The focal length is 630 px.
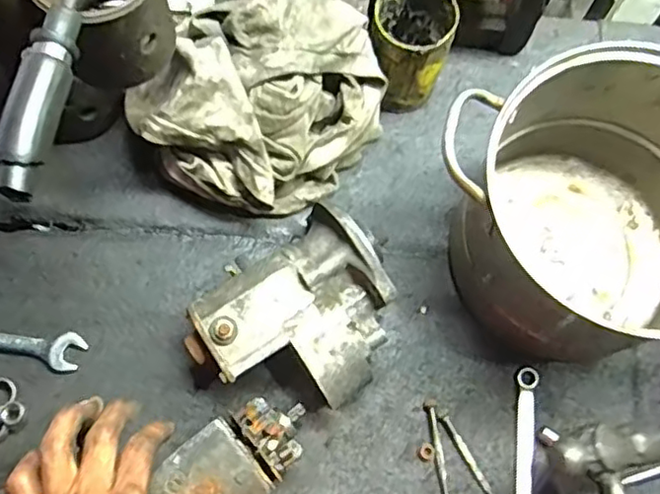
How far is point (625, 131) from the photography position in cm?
58.6

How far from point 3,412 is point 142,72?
319 millimetres

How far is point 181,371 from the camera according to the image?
573 mm

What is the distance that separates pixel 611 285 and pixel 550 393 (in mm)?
127

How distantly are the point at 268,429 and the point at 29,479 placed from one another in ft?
0.583

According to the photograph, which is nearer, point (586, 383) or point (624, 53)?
point (624, 53)

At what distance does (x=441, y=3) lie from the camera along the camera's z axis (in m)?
0.592

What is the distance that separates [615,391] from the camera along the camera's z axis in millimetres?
580

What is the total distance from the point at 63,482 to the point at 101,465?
2.4cm

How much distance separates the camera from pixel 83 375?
1.876ft

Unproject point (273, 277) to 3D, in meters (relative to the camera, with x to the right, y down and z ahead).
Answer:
(-0.046, 0.025, 0.513)

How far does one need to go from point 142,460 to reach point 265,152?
0.269 metres

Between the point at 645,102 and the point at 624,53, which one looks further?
the point at 645,102

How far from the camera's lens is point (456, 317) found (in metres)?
0.599

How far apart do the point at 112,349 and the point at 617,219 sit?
1.662 feet

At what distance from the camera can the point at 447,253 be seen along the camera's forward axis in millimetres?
620

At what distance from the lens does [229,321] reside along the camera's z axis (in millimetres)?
497

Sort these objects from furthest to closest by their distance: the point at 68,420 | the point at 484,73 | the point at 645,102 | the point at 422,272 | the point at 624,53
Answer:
the point at 484,73 → the point at 422,272 → the point at 645,102 → the point at 624,53 → the point at 68,420

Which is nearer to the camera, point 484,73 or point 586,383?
point 586,383

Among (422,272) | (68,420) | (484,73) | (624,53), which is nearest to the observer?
(68,420)

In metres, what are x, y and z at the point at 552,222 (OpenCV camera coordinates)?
(0.220, -0.024, 0.633)

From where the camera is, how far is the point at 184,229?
616 millimetres

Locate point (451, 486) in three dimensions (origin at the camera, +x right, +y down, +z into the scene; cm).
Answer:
(10.7, 21.1, 55.0)
